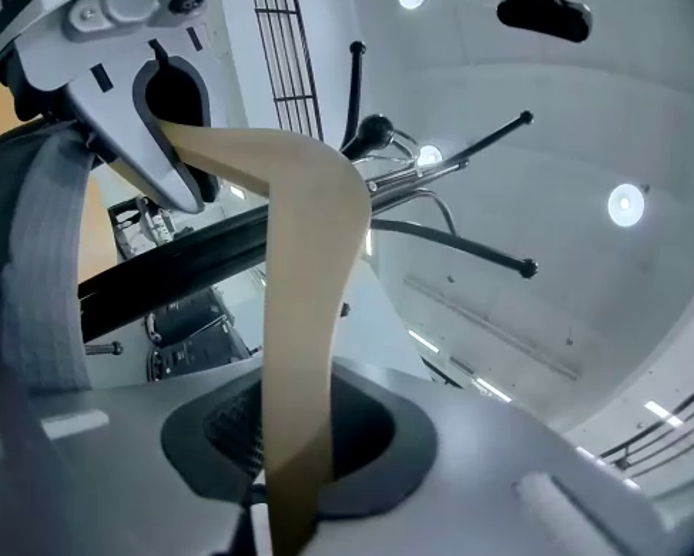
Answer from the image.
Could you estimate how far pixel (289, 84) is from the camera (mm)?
About 2692 millimetres
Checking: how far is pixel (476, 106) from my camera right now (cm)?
About 291.2 centimetres
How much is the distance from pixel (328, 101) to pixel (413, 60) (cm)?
About 198.1 centimetres
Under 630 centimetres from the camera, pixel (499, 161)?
Yes
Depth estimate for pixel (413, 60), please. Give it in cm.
About 295.9 centimetres
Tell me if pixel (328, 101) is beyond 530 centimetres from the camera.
No
